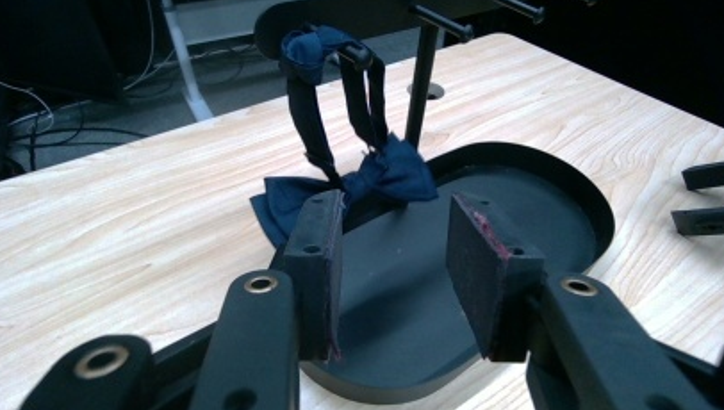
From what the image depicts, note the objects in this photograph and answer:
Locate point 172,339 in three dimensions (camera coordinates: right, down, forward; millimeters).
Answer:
(-131, 93, 265)

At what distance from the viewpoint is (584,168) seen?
16.05 inches

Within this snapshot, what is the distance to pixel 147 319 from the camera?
0.27 metres

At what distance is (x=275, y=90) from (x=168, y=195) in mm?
1477

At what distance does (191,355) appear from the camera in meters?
0.06

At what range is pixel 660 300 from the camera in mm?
299

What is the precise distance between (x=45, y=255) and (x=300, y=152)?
0.779ft

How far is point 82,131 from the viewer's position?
4.848 feet

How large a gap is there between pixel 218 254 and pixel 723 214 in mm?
412

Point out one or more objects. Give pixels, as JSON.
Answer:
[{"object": "bow tie", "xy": [373, 177]}]

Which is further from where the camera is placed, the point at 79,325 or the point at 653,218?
the point at 653,218

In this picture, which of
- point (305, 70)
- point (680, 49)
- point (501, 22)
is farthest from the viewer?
point (501, 22)

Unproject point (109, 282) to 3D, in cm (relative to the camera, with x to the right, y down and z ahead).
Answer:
(-19.4, 6.0, 29.4)

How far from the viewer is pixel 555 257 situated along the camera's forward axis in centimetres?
32.2

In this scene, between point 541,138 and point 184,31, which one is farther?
point 184,31

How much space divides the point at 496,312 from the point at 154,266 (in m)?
0.30

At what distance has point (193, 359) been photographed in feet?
0.20

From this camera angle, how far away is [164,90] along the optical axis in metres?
1.71
